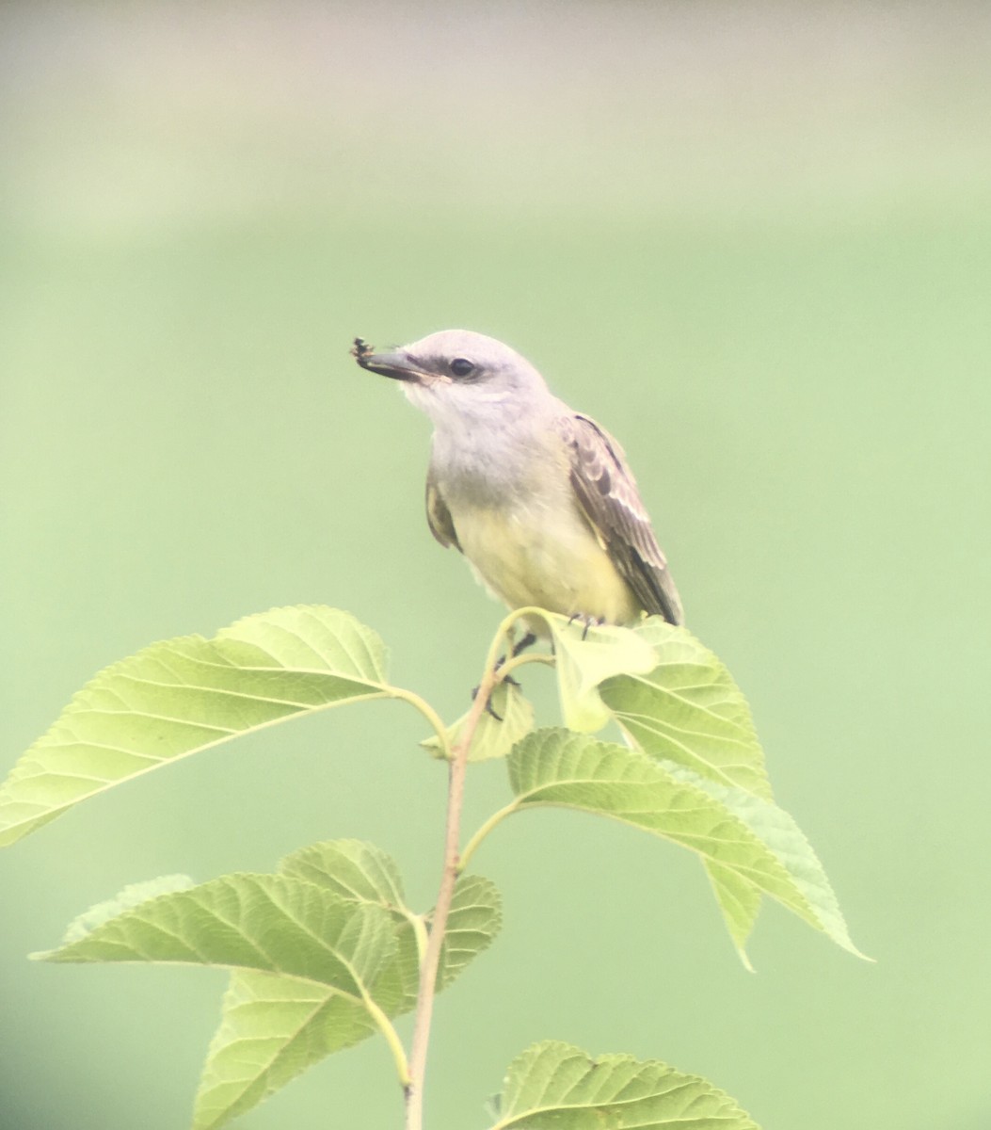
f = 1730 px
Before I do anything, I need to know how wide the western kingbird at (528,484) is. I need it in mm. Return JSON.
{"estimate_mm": 50}

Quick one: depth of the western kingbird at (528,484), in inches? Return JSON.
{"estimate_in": 17.4}

